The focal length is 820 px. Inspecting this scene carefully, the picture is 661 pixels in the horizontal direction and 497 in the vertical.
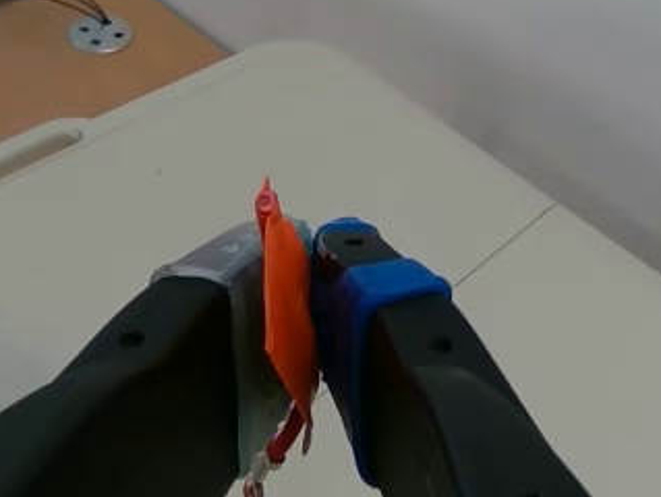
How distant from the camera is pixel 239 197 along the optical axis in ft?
1.840

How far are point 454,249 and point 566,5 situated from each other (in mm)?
252

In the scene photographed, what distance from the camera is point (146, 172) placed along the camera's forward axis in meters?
0.566

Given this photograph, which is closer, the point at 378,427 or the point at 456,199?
the point at 378,427

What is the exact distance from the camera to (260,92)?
0.631 m

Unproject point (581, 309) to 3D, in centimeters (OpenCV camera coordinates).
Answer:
(16.6, 4.0, 52.6)

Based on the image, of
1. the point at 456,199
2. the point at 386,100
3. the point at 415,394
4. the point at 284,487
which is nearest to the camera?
the point at 415,394

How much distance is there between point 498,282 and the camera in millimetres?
534

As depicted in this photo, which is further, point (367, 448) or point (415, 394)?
point (367, 448)

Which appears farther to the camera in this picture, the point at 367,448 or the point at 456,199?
the point at 456,199

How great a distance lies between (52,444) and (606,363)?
0.475 m

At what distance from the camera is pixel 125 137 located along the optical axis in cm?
58.3

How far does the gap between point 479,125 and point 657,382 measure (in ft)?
1.193

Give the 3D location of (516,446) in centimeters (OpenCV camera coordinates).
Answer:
(1.7, 1.8, 7.2)

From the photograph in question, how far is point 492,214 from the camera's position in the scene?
57.3 centimetres

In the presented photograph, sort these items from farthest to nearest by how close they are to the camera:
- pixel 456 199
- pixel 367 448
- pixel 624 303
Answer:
pixel 456 199
pixel 624 303
pixel 367 448

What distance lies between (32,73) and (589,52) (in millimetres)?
632

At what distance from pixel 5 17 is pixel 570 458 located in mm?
868

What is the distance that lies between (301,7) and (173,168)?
0.387 metres

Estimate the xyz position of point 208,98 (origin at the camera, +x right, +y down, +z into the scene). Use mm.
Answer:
(-91, -114, 619)

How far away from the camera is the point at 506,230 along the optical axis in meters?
0.564

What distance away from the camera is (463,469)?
7.0cm

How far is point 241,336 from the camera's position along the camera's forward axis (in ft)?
0.360
